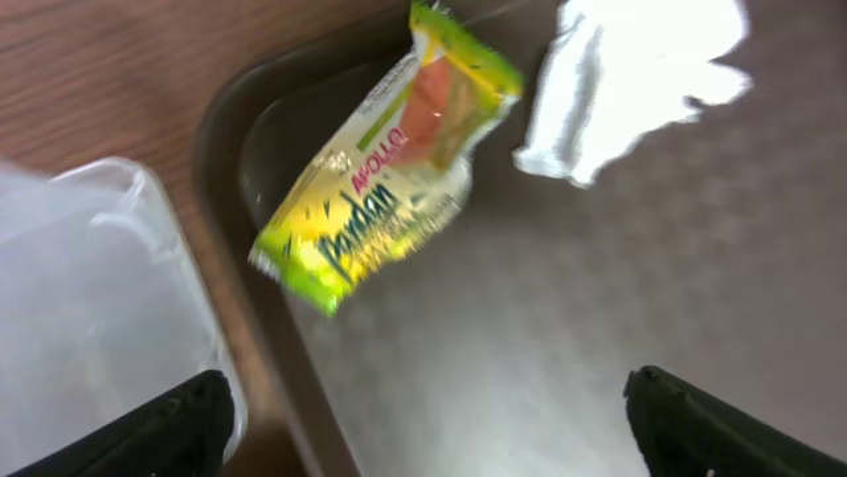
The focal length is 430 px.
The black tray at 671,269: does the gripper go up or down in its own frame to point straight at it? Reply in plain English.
To aim directly at the black tray at 671,269, the end effector must shift, in its own frame, down.

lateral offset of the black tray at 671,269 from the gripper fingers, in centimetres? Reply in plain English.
The lateral offset of the black tray at 671,269 from the gripper fingertips is 11.1 cm right.

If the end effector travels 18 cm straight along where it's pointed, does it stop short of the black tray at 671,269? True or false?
false

